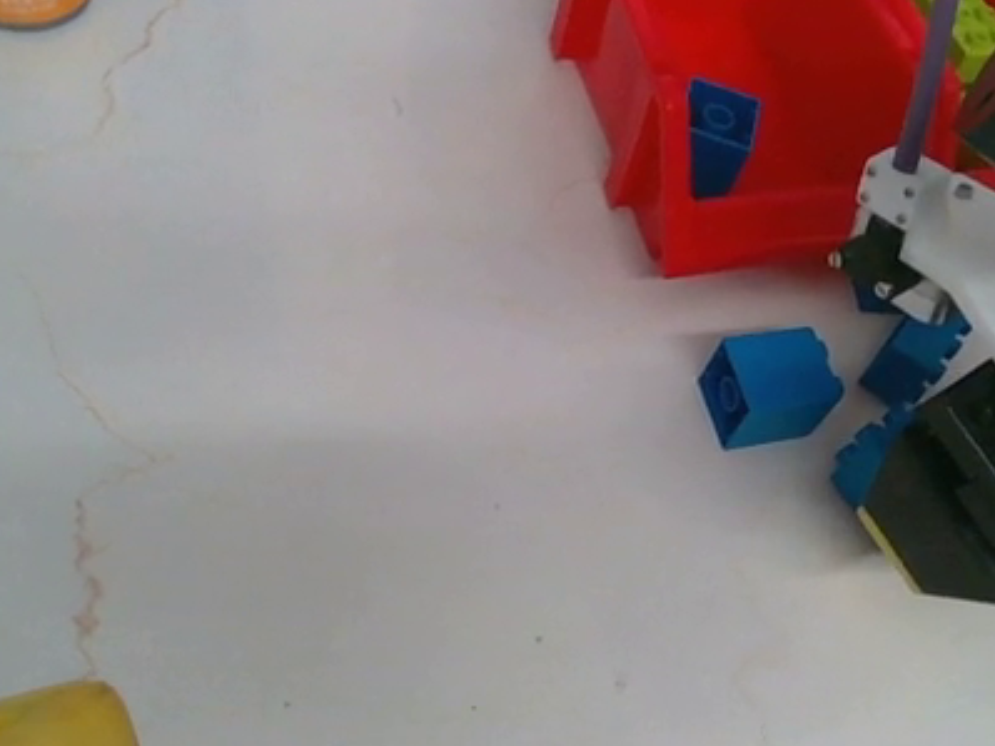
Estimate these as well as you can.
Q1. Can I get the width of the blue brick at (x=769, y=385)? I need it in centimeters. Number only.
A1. 4.8

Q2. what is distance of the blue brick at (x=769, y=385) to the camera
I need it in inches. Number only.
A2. 13.9

